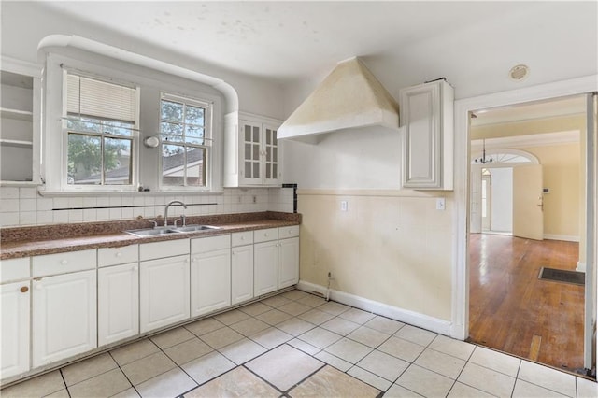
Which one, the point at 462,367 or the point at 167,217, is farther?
the point at 167,217

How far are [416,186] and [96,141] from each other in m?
3.13

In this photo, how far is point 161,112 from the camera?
3.51 m

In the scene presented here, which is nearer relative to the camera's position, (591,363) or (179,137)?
(591,363)

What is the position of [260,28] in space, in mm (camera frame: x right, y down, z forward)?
(-344, -1514, 2756)

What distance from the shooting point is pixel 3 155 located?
2.55 meters

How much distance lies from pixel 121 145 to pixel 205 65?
1.27m

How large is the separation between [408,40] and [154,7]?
7.41ft

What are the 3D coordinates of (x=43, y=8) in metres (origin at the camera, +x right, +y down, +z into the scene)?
(-2.04, -1.52, 2.47)

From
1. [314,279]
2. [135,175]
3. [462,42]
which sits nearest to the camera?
[462,42]

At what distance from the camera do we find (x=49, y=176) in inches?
108

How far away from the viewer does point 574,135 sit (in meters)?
7.80

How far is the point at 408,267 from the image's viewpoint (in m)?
3.24

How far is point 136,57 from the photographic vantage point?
3088 mm

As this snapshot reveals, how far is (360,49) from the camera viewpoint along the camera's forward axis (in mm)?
3193

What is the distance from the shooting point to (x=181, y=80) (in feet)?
12.0

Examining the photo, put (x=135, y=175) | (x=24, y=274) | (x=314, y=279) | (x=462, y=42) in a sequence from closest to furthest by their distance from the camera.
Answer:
(x=24, y=274) < (x=462, y=42) < (x=135, y=175) < (x=314, y=279)

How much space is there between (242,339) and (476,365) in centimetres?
196

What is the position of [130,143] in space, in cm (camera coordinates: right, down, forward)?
(-180, -59, 330)

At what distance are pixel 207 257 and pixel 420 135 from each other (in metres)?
2.43

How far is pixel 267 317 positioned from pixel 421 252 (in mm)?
1750

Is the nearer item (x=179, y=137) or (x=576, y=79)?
(x=576, y=79)
